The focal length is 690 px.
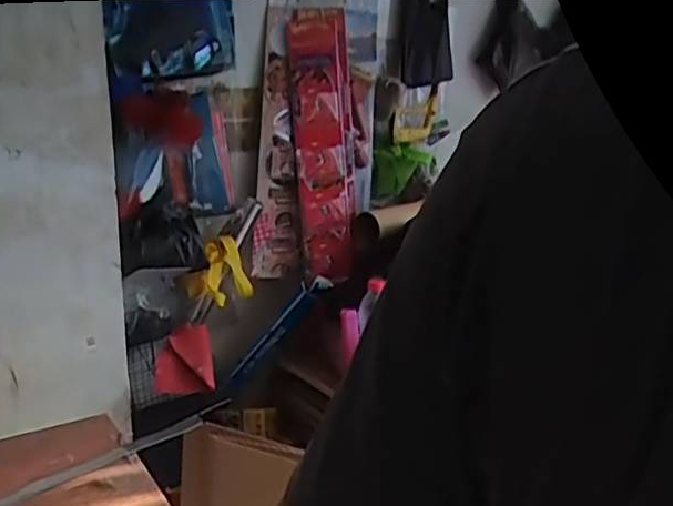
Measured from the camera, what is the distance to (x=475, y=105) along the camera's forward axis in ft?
5.668

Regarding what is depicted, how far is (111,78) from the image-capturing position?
112.6cm

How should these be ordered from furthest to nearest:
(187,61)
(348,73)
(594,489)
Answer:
(348,73) > (187,61) > (594,489)

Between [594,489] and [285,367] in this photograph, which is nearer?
[594,489]

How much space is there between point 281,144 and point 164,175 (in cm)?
26.3

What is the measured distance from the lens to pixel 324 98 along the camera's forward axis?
1.434 metres

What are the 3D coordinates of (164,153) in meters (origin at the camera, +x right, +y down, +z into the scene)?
(-0.311, -0.180, 1.249)

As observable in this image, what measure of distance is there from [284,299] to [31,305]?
58.6 cm

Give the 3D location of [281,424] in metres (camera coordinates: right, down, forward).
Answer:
(-0.121, 0.373, 1.506)

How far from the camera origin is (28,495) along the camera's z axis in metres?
0.865

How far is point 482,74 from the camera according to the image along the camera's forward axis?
1.727 m

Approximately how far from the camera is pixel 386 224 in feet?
4.777

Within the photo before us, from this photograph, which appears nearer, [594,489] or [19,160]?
[594,489]

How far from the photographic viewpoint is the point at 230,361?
5.419 feet

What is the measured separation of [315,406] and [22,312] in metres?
0.646

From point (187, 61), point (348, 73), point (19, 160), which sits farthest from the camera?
point (348, 73)

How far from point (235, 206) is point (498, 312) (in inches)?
46.68

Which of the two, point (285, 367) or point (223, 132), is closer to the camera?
point (223, 132)

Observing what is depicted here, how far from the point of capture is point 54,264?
1205mm

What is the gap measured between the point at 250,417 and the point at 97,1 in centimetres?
85.1

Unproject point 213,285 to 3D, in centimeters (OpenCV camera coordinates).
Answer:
(-24.7, 6.6, 138.5)

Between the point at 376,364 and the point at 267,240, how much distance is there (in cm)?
116.7

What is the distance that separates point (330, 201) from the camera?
148.8cm
